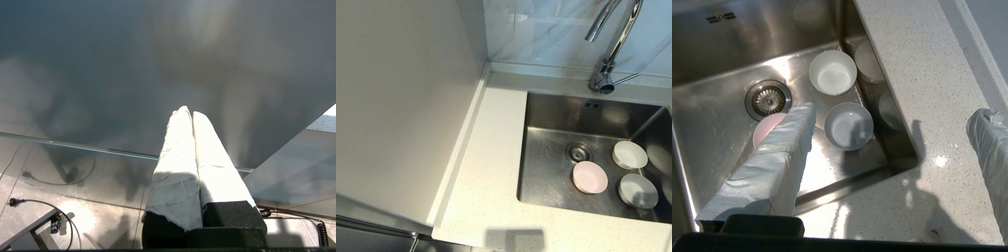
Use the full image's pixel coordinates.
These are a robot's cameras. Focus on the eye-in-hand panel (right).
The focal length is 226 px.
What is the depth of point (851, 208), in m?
0.360
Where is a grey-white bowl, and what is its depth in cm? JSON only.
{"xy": [848, 126], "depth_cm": 62.4}
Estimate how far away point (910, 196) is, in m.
0.365
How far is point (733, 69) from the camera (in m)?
0.604
